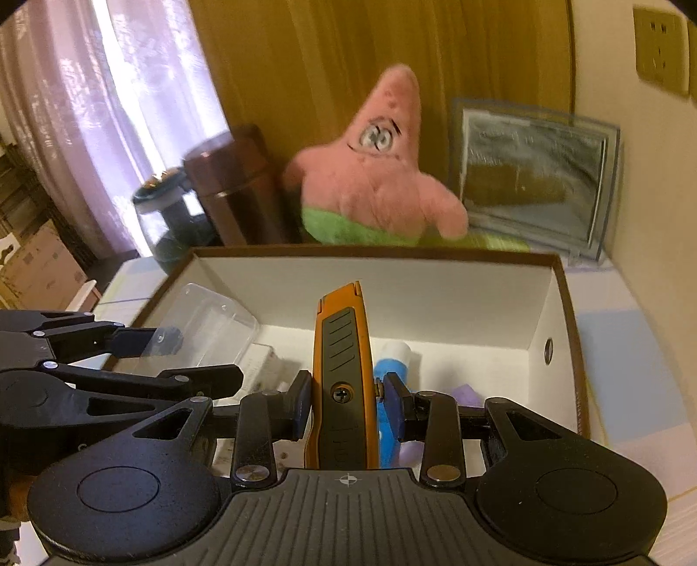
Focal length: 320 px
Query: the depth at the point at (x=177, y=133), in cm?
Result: 115.1 cm
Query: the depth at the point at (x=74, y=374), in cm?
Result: 9.6 cm
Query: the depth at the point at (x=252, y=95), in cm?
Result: 36.0 cm
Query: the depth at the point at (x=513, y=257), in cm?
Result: 21.1 cm
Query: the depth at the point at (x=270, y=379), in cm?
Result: 29.9 cm
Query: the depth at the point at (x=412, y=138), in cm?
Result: 34.2 cm
